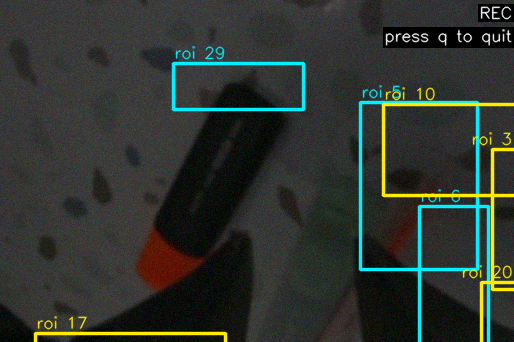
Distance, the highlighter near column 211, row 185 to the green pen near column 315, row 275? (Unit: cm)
The Euclidean distance from the highlighter near column 211, row 185 to the green pen near column 315, row 275 measures 5.0 centimetres.
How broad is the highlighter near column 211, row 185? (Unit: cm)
A gripper closing on the highlighter near column 211, row 185 needs an opening of about 2.6 centimetres.
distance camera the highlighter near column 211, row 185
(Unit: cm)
In this image, the depth of the highlighter near column 211, row 185 is roughly 17.6 centimetres.
